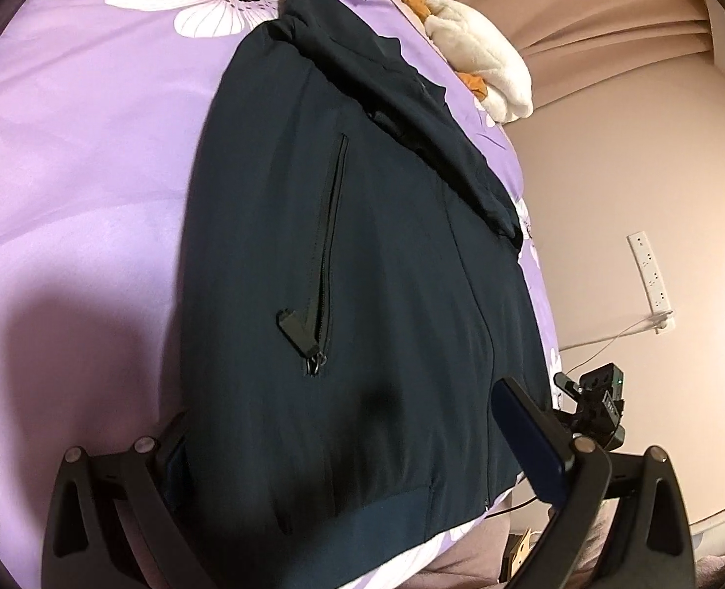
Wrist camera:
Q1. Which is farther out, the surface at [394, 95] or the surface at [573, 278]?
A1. Measured from the camera, the farther of the surface at [394, 95] and the surface at [573, 278] is the surface at [573, 278].

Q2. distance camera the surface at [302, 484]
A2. In camera coordinates, the surface at [302, 484] has a depth of 9.7 centimetres.

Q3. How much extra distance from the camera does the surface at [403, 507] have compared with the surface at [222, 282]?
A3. The surface at [403, 507] is farther from the camera than the surface at [222, 282] by 2.7 centimetres.

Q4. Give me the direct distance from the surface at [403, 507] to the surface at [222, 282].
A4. The surface at [222, 282] lies at a distance from the surface at [403, 507] of about 14.2 centimetres.

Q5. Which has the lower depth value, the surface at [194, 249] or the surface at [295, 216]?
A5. The surface at [194, 249] and the surface at [295, 216] differ in depth, and the closer of them is the surface at [194, 249].

